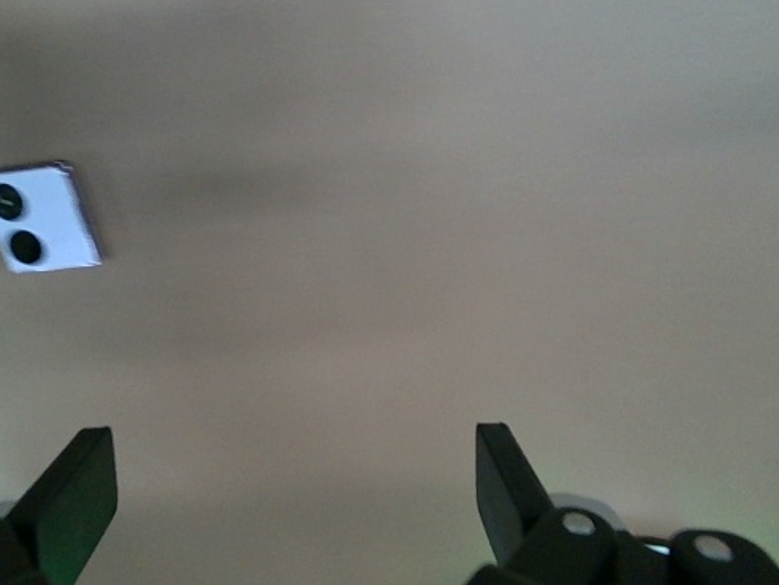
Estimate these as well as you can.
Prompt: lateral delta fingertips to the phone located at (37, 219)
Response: 21.6 centimetres to the left, more or less.

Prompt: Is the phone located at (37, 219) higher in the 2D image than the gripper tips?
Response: Yes.

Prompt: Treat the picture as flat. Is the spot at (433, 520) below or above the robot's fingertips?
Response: In the picture, the spot at (433, 520) is below the robot's fingertips.

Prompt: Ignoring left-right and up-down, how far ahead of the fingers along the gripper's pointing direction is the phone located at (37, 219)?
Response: About 31.0 centimetres, forward only.

